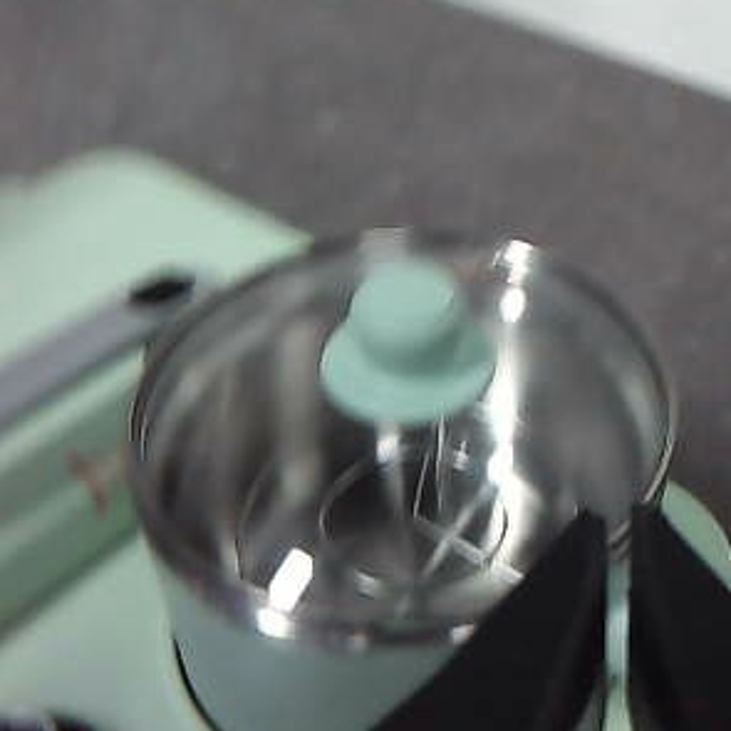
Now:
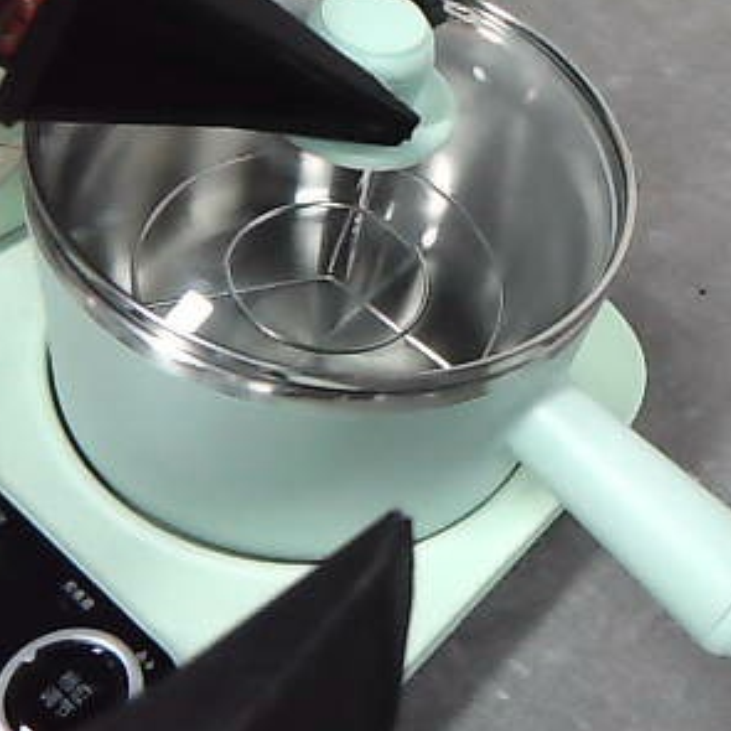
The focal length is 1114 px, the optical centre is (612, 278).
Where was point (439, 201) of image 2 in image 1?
[506, 425]
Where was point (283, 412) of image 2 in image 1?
[385, 660]
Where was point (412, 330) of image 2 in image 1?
[497, 554]
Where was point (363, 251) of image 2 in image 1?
[444, 485]
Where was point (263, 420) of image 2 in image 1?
[369, 670]
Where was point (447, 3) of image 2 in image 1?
[479, 256]
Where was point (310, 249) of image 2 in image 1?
[395, 493]
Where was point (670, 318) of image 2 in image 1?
out of view
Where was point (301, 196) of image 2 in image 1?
[378, 448]
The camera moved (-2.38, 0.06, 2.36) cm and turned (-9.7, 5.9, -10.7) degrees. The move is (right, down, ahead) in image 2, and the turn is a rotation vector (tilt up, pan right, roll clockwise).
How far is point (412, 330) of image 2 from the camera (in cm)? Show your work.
Same point in image 1: (497, 554)
Lens distortion: small
With the camera's turn undone = (497, 554) rotated by (9.7, -5.9, 10.7) degrees = (352, 328)
Disparity in x = 352 − 412 = -60 px
Pixels from centre = 352 − 612 = -260 px
Depth = (focal length × move right − pixels from centre × move ahead) / disparity = (1114 × (-2.38) − (-260) × 2.36) / (-60) = (-2651.32 − (-613.6)) / (-60) = -2037.72 / (-60) = 34.0 cm
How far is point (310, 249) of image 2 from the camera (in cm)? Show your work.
Same point in image 1: (395, 493)
Lens distortion: small
With the camera's turn undone = (395, 493) rotated by (9.7, -5.9, 10.7) degrees = (258, 251)
Disparity in x = 258 − 310 = -52 px
Pixels from centre = 258 − 612 = -354 px
Depth = (focal length × move right − pixels from centre × move ahead) / disparity = (1114 × (-2.38) − (-354) × 2.36) / (-52) = (-2651.32 − (-835.44)) / (-52) = -1815.88 / (-52) = 34.9 cm
